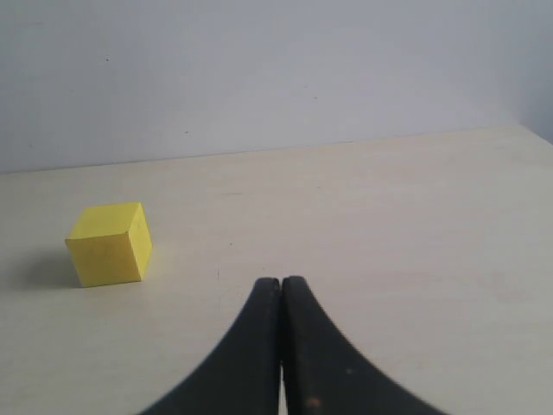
<question>Where along the depth axis is pixel column 411, row 193, counting from the camera? Round it.</question>
<answer>52 centimeters.</answer>
<question>Could you estimate how far the yellow cube seen at column 110, row 243 is from the camera? Round it.</question>
<answer>39 centimeters.</answer>
<question>Can you tell how far pixel column 296, row 78 is from the camera? Round it.</question>
<answer>63 centimeters.</answer>
